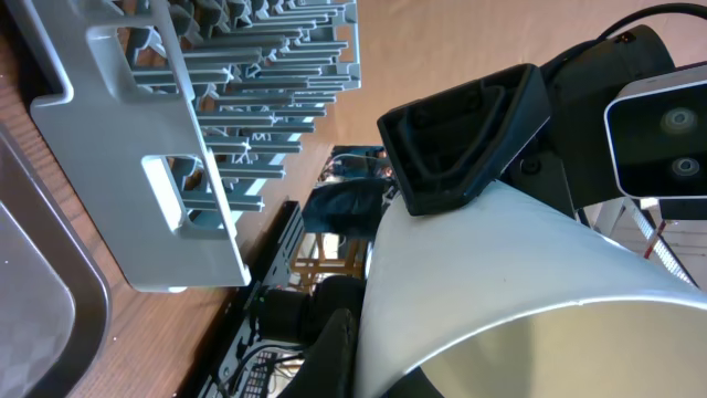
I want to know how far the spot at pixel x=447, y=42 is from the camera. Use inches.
The spot at pixel x=447, y=42 sits about 29.2 inches away.
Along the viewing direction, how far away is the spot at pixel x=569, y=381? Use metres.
Looks like 0.096 metres.
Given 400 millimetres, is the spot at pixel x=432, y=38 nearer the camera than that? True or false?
false
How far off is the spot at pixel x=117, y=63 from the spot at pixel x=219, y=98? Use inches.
Best guess: 7.4 inches.
